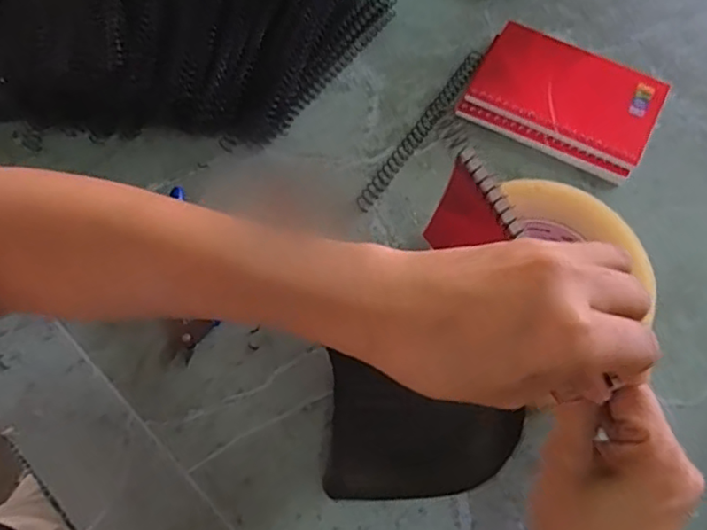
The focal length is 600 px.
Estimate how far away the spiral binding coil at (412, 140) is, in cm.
44.0
